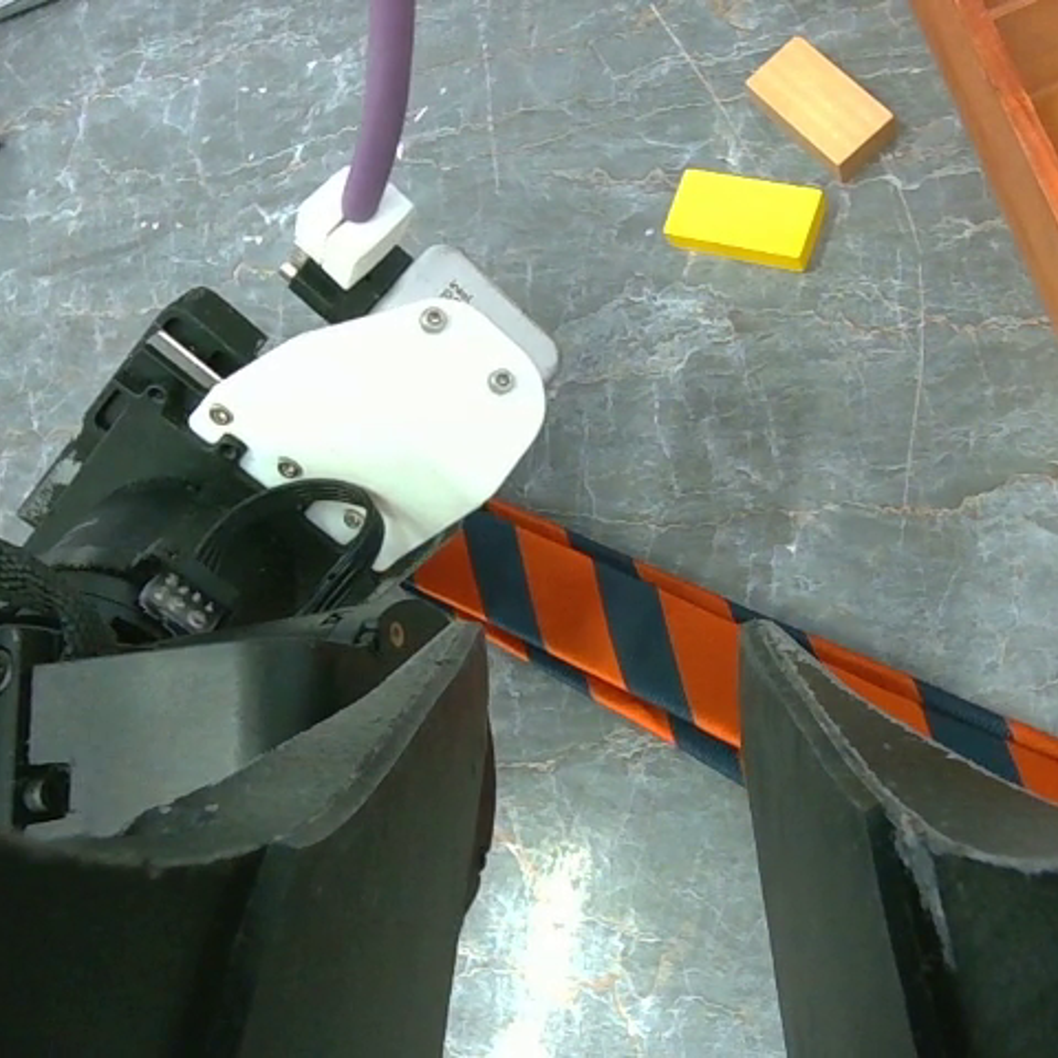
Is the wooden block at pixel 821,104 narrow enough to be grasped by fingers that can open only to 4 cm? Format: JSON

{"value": true}

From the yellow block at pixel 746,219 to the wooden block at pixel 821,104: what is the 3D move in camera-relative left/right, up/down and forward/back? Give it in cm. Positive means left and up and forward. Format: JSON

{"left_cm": -3, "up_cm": 4, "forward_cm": 0}

